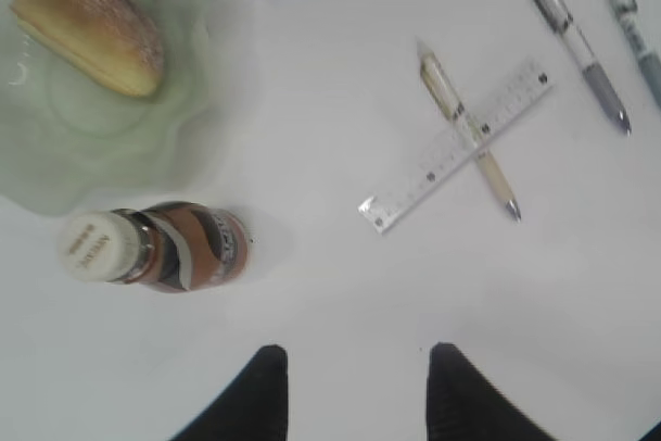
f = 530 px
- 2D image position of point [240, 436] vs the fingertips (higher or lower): lower
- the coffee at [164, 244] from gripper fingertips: 18 cm
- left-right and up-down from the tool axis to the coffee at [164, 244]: 10 cm to the left / 3 cm down
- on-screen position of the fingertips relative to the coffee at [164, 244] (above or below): below
